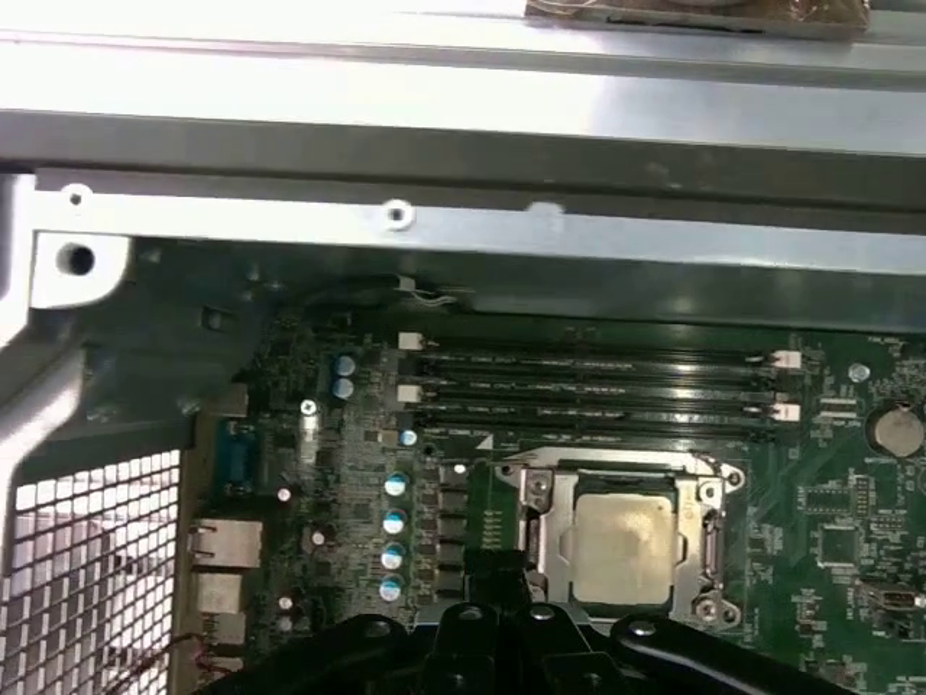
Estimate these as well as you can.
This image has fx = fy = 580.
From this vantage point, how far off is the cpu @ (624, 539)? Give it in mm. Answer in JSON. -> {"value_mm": 226}
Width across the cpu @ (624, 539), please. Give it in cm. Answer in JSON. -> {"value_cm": 4.1}
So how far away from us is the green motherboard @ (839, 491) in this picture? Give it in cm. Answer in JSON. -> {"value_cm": 23.6}
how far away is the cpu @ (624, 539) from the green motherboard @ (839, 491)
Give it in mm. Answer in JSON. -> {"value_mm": 95}
